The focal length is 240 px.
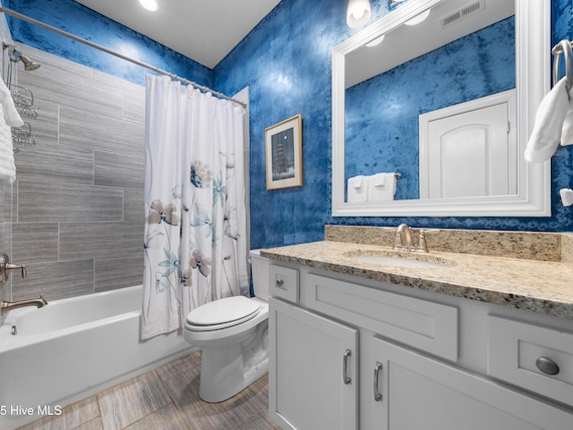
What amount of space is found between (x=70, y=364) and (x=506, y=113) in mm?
2377

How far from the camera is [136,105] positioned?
6.89ft

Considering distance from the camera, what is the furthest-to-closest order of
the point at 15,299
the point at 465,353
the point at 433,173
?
the point at 15,299 > the point at 433,173 > the point at 465,353

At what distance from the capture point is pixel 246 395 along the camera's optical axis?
141 centimetres

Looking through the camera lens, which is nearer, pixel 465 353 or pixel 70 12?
pixel 465 353

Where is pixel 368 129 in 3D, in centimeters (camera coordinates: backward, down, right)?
(-131, -47, 45)

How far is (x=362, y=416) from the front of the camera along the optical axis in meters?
0.77

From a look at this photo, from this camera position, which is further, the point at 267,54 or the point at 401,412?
the point at 267,54

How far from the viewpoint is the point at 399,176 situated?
118 cm

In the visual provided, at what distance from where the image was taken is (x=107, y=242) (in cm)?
197

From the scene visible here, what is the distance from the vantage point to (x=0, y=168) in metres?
0.85

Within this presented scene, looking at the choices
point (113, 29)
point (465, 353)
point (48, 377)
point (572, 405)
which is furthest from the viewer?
point (113, 29)

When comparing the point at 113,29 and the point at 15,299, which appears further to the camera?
the point at 113,29

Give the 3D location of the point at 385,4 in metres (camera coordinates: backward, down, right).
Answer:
(-1.22, -1.09, 0.51)

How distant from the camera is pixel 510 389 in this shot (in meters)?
0.50

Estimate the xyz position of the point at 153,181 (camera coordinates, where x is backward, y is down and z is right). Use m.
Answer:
(-1.60, -0.22, -0.87)

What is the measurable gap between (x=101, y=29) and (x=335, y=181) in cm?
224

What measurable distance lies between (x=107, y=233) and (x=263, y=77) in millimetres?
1798

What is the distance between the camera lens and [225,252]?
199 centimetres

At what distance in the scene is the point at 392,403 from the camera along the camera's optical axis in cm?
69

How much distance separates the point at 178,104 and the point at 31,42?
104 centimetres

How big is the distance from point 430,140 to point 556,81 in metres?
0.40

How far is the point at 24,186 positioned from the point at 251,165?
154 centimetres
